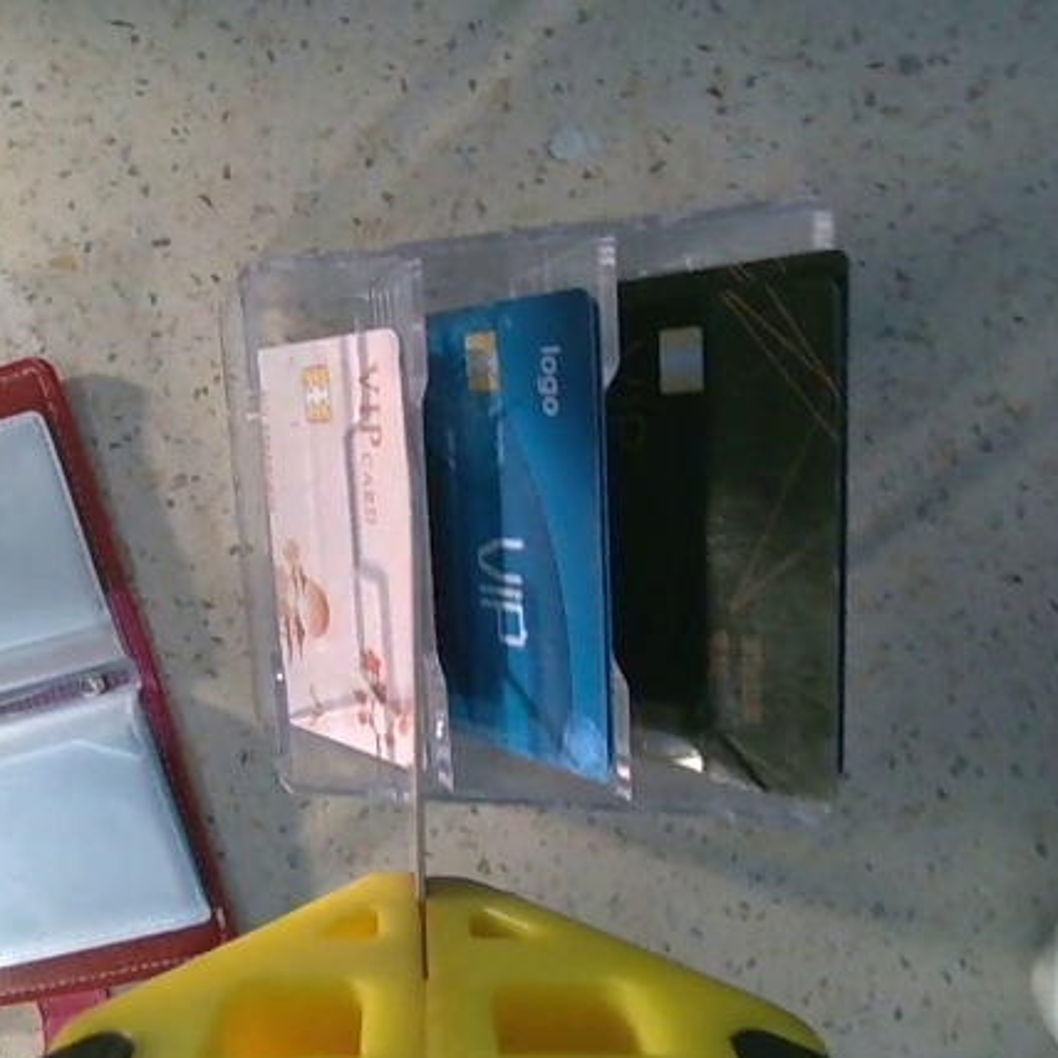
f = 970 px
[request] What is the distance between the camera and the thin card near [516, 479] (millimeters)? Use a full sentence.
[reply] From the viewpoint of this photo, the thin card near [516, 479] is 178 millimeters away.
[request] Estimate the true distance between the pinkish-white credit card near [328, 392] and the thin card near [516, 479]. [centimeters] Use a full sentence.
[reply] Measured in 3D, the distance from the pinkish-white credit card near [328, 392] to the thin card near [516, 479] is 4.0 centimeters.
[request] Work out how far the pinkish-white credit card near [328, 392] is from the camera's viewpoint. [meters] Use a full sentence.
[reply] The camera sees the pinkish-white credit card near [328, 392] at a depth of 0.187 meters.
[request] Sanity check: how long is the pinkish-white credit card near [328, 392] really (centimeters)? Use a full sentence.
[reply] The longest visible dimension of the pinkish-white credit card near [328, 392] is 8.4 centimeters.
